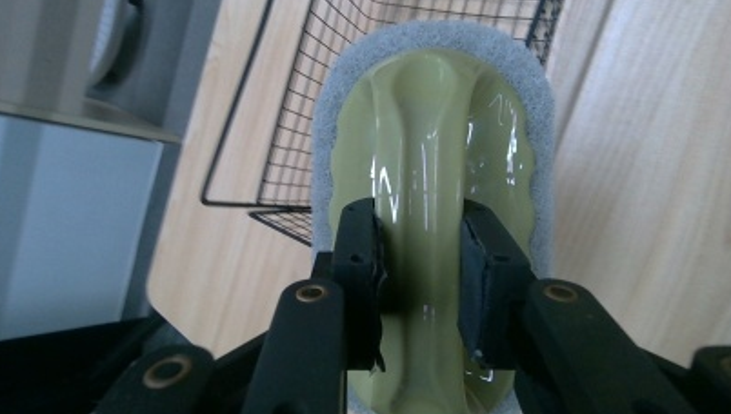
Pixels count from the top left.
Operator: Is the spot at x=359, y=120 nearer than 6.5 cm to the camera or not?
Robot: no
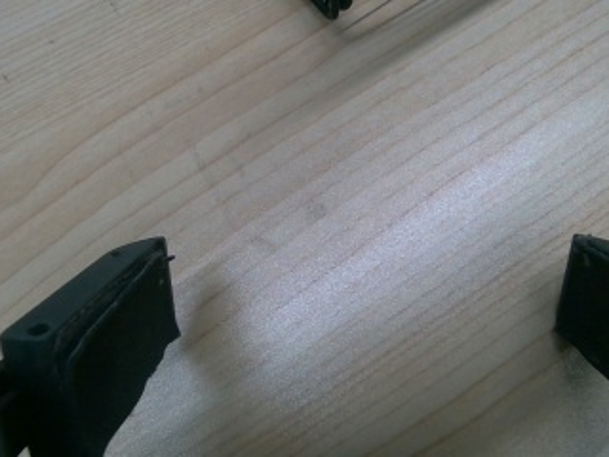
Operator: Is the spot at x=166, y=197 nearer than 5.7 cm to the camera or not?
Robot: no
